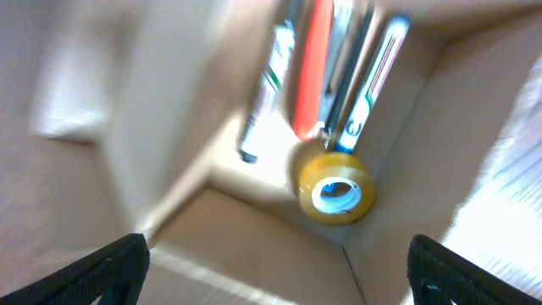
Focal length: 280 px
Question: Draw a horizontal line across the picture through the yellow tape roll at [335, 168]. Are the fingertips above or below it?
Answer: below

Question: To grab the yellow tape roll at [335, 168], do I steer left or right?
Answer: right

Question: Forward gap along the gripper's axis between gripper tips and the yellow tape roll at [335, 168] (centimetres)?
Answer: 10.4

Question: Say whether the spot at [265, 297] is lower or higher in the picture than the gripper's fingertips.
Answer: lower

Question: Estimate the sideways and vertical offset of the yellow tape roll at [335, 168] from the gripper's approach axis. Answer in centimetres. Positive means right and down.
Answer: 4.6, 2.6

